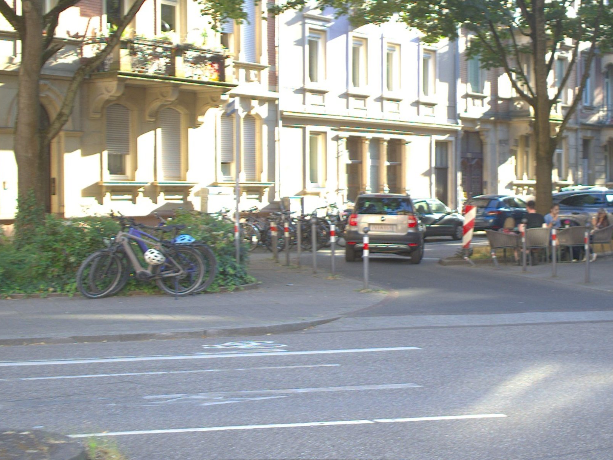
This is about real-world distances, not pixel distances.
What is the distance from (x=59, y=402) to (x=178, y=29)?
29883mm

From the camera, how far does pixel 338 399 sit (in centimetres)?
989

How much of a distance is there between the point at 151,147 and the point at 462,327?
20801mm

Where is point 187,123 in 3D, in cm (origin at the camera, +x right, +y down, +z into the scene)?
(-343, -304, 3774)

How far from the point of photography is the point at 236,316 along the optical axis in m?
16.9

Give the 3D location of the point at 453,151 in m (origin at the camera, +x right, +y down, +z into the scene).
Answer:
(5.66, -3.00, 50.80)

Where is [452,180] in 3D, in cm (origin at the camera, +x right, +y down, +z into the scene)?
(566, -189, 5083)

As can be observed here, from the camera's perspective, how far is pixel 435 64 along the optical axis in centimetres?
5012

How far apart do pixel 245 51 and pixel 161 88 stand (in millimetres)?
4587

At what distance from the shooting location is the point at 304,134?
139 feet

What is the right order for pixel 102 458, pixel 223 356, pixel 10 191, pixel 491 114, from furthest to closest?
pixel 491 114
pixel 10 191
pixel 223 356
pixel 102 458

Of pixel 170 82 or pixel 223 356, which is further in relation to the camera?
pixel 170 82

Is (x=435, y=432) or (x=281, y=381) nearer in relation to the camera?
(x=435, y=432)

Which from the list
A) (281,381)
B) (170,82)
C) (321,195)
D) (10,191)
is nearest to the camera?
(281,381)

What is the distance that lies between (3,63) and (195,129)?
756 cm

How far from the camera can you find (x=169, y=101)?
36.1m

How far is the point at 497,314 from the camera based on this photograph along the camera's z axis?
1767cm

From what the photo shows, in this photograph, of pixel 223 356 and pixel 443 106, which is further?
pixel 443 106

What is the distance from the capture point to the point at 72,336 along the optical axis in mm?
14874

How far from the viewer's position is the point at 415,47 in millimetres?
48102

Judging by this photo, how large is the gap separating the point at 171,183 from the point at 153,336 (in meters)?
21.8

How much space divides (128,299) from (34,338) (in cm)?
402

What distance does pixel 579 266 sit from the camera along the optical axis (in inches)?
1071
